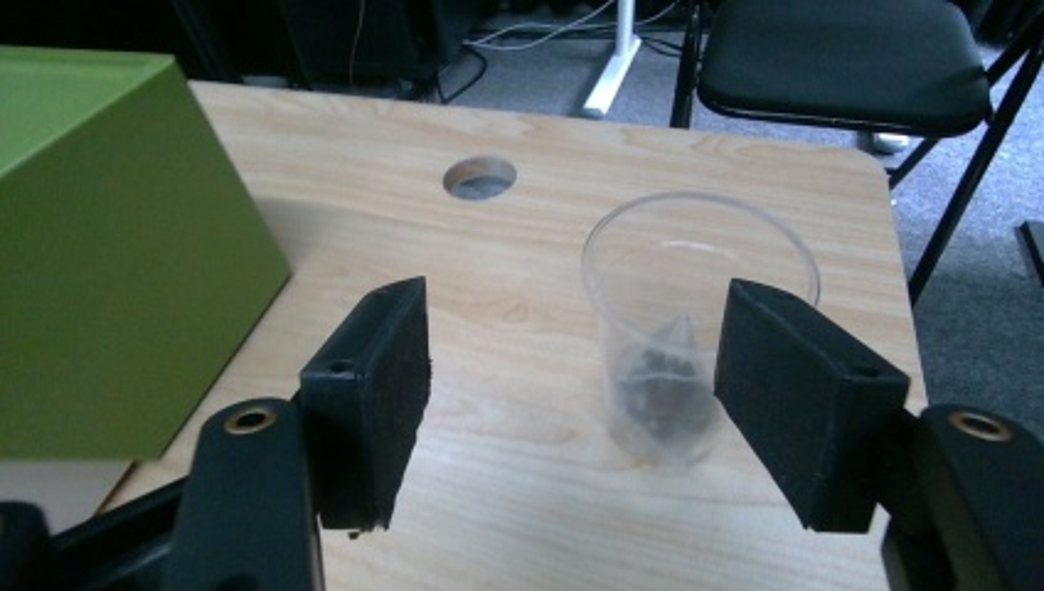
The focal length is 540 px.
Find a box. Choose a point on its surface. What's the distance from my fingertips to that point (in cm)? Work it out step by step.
Where the fingertips would meet: at (563, 326), depth ≈ 11.2 cm
Box: at (112, 247), depth ≈ 20.3 cm
Ahead = object depth - fingertip depth = 20.3 - 11.2 = 9.1 cm
Right of the fingertips ≈ -16.5 cm
Down from the fingertips ≈ -2.5 cm
Straight-line distance = √(ahead² + right² + down²) = √(9.1² + (-16.5)² + (-2.5)²) = 19.0 cm
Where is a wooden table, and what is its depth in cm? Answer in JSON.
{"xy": [530, 518], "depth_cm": 20.8}
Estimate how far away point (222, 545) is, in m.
0.05
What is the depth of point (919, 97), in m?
0.69
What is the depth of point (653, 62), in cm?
170.4
